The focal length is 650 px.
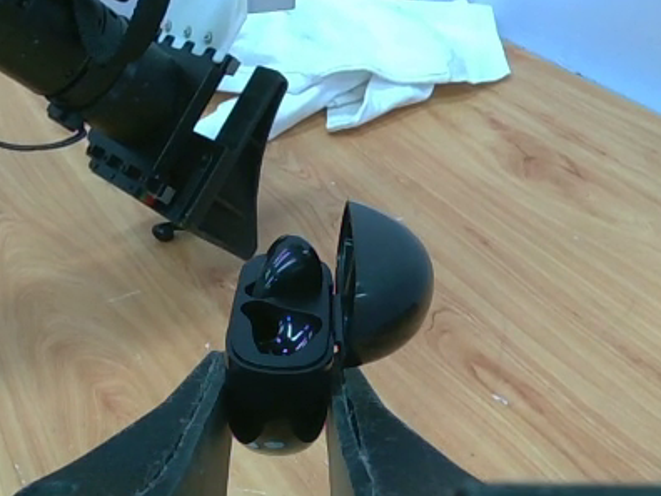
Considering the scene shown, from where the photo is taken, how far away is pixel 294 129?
0.568 m

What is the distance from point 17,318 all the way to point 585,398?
339mm

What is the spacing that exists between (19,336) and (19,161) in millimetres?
199

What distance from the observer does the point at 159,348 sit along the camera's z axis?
0.378 m

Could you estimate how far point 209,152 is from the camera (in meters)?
0.352

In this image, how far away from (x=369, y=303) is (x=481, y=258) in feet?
1.137

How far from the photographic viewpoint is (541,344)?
1.274ft

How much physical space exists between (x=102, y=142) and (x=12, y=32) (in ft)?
0.338

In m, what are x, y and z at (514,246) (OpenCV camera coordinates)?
(0.128, -0.001, 0.458)

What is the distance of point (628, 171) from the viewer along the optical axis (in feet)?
1.750

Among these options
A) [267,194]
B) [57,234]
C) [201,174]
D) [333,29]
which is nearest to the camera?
[201,174]

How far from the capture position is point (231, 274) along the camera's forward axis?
0.429 m

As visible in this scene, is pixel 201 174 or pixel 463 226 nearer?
pixel 201 174

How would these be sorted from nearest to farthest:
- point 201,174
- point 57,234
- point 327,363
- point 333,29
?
point 327,363 → point 201,174 → point 57,234 → point 333,29

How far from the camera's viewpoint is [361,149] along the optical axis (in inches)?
21.56

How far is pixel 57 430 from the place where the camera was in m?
0.333

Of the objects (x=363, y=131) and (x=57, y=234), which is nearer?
(x=57, y=234)

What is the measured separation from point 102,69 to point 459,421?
10.01 inches

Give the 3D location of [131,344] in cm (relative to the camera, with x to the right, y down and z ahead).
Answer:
(-11.8, 5.8, 37.9)

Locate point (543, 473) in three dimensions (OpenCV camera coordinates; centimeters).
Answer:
(10.8, 11.4, 32.6)

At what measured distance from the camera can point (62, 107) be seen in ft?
1.047

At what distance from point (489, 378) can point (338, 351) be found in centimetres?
27.1

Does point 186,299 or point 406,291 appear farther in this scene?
point 186,299
